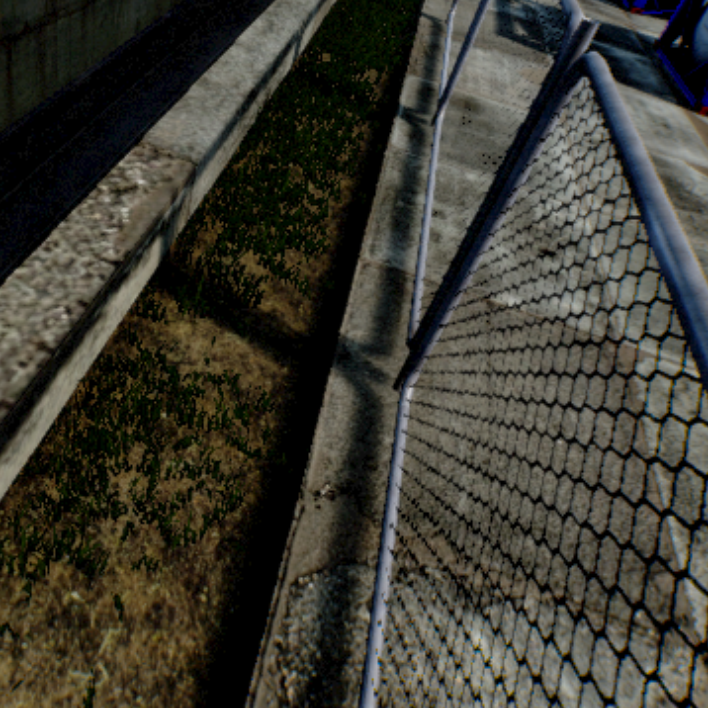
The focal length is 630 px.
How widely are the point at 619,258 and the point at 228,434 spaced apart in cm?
391

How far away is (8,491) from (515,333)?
10.8ft

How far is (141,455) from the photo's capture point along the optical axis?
3.29 metres

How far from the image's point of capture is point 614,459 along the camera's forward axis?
4.06 meters

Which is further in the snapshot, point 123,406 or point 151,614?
point 123,406

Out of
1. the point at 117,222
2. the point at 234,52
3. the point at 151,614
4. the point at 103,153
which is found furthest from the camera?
the point at 234,52

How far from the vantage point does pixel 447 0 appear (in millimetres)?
10088

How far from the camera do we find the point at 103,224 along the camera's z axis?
11.0 feet

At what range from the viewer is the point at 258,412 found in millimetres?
3700

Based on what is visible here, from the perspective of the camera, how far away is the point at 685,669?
3.31 metres

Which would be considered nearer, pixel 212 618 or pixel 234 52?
pixel 212 618

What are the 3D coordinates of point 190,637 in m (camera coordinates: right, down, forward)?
(-0.72, 1.19, 2.84)

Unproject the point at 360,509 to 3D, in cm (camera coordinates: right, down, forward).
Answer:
(1, 74, 330)

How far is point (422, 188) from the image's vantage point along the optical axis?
560 cm

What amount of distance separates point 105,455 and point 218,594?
0.89 meters

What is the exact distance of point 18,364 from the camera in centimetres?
261

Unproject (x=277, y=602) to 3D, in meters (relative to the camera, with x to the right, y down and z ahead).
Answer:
(-0.35, 1.04, 2.87)

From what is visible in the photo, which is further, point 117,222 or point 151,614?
point 117,222

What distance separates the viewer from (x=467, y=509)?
11.5 ft

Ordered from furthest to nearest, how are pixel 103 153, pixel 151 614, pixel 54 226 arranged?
1. pixel 103 153
2. pixel 54 226
3. pixel 151 614

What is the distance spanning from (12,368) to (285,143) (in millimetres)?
3626

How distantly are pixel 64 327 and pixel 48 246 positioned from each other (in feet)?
1.93

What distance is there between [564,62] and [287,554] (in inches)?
94.5
